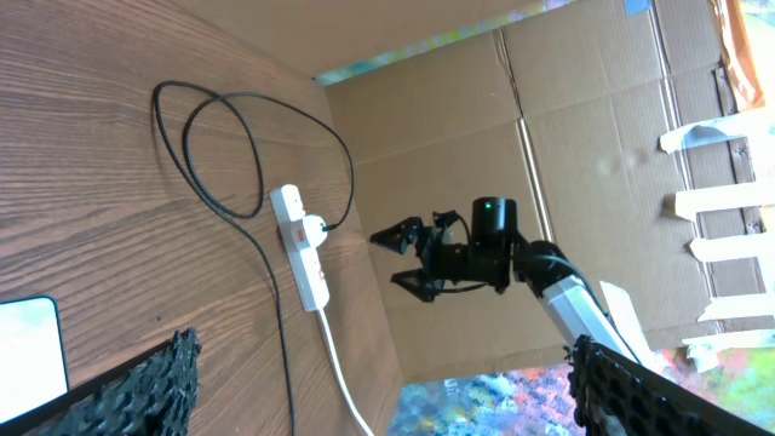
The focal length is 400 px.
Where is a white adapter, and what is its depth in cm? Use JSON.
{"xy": [303, 225], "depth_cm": 59.7}
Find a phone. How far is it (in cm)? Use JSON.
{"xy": [33, 367], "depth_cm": 26.0}
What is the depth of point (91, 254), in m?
0.323
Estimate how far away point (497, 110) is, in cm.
93.3
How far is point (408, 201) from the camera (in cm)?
99.9
